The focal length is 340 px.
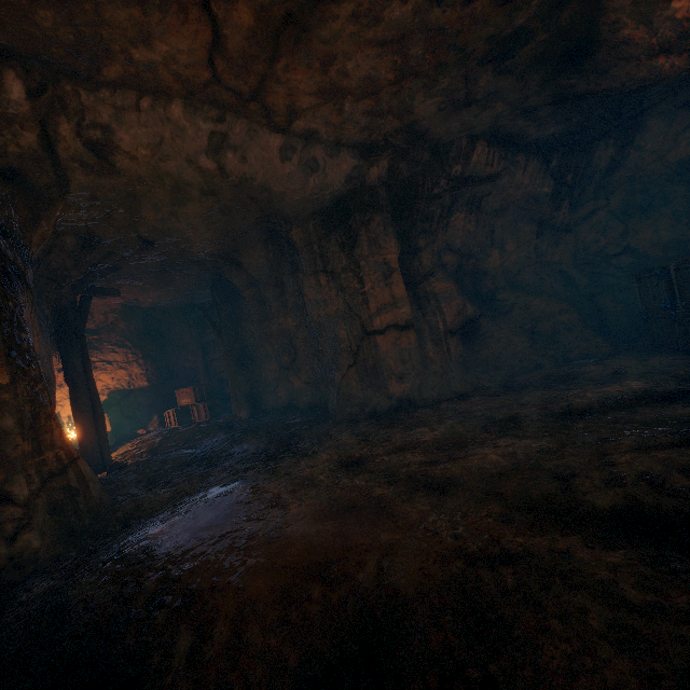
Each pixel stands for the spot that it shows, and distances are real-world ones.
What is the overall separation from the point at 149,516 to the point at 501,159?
902cm

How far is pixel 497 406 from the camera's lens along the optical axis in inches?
218

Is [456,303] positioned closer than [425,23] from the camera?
No

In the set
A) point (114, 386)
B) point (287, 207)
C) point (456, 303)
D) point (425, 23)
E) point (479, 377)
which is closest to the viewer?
point (425, 23)

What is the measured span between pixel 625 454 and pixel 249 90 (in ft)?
19.9

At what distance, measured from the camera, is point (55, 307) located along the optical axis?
7.09 meters

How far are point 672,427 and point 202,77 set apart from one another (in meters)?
6.62

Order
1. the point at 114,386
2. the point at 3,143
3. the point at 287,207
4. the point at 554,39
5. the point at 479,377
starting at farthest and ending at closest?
the point at 114,386
the point at 479,377
the point at 287,207
the point at 554,39
the point at 3,143

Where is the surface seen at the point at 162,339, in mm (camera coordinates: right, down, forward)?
(-7051, -229, 13312)

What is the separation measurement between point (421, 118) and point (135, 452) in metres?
10.1

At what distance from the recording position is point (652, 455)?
8.93 feet

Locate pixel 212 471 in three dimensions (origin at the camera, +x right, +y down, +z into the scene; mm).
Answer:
(-2153, 2065, 5625)

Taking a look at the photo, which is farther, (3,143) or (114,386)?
(114,386)

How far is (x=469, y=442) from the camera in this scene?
4328 mm

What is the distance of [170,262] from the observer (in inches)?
346

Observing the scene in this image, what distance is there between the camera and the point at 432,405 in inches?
257

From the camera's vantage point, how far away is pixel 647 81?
5.55m

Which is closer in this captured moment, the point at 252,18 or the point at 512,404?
the point at 252,18

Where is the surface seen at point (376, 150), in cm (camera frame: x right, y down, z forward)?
(61, -371, 657)

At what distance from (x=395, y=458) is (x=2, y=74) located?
6.01m

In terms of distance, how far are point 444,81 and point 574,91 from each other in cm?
251

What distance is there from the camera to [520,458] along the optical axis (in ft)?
11.3

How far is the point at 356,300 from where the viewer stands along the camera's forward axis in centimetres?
695
